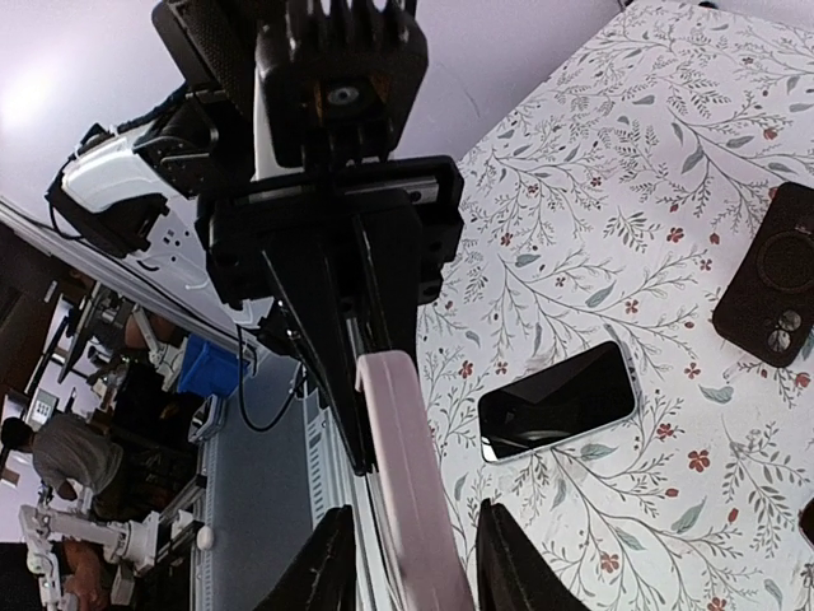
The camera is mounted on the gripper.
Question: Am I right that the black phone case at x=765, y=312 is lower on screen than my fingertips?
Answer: No.

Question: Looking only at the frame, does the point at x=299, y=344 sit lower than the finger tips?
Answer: No.

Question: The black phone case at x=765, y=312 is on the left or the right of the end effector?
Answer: Right!

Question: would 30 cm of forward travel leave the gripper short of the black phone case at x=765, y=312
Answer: No.

